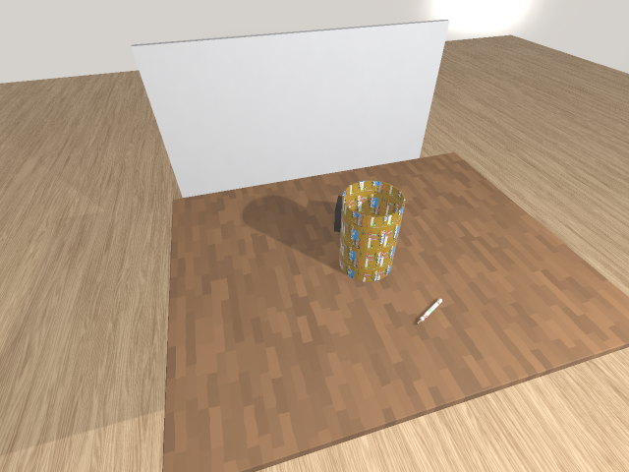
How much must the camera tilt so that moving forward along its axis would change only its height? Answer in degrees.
47 degrees
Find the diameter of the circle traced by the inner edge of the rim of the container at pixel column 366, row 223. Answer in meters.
0.127 m
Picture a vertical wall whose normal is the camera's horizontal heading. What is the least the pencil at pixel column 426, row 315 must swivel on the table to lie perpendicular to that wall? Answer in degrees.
48 degrees
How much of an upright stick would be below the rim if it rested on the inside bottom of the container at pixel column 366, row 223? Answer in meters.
0.196 m
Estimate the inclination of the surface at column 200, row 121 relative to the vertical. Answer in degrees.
0 degrees
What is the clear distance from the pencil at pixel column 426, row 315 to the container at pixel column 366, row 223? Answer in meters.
0.125 m
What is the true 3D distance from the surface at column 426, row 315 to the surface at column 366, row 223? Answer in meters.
0.240 m
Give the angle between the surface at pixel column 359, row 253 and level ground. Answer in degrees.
90 degrees
